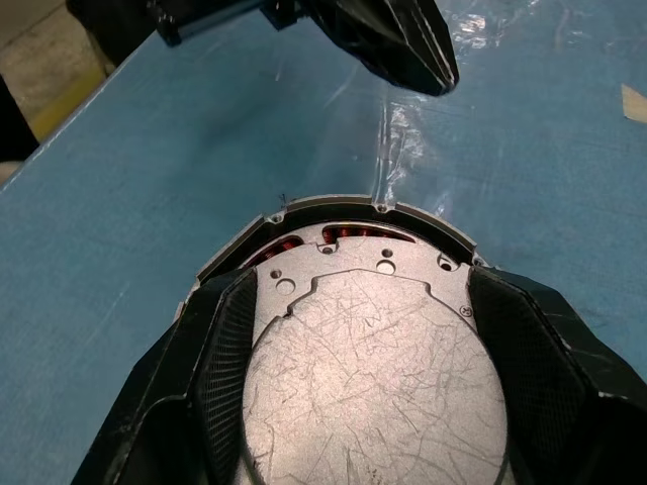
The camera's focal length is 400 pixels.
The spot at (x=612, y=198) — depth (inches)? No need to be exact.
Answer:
The camera is 6 inches from the spot at (x=612, y=198).
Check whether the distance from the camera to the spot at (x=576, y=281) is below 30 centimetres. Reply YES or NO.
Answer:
YES.
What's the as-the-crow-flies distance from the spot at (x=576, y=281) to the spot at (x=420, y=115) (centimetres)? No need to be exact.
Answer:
I'd say 10 centimetres.
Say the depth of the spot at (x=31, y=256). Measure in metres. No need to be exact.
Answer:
I'd say 0.14 metres.
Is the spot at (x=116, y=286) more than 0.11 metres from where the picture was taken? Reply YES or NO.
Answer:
YES.
